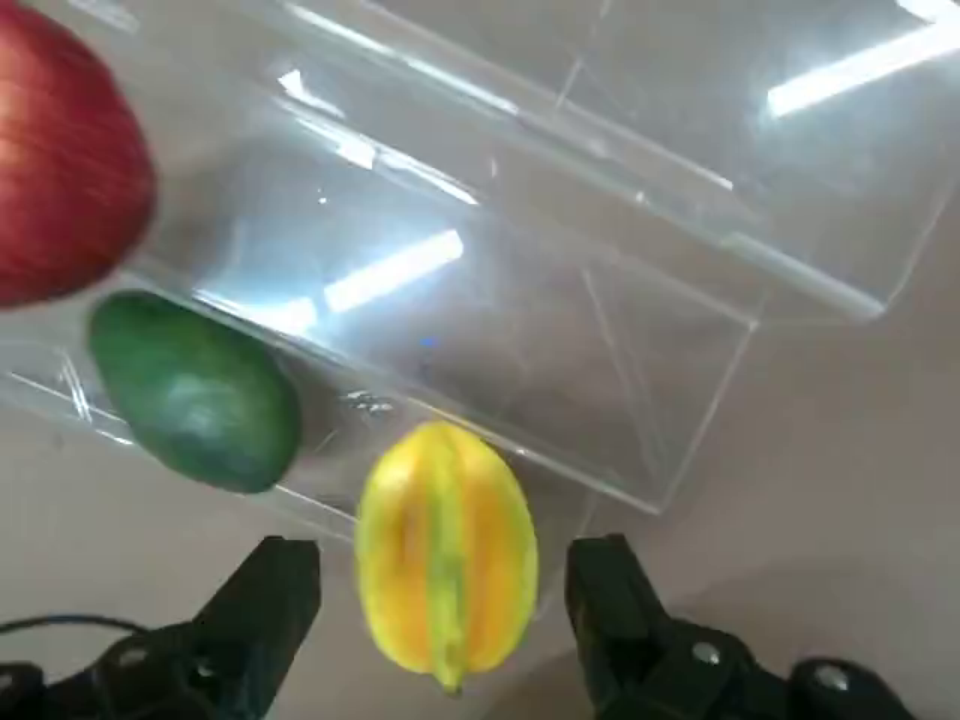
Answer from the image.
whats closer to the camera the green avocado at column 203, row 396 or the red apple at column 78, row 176 the red apple
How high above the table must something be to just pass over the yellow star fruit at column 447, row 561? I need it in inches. 3.6 in
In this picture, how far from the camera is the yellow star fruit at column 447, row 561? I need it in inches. 8.3 in
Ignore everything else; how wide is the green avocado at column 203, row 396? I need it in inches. 2.2 in
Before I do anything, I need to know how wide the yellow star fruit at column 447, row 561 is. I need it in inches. 2.8 in
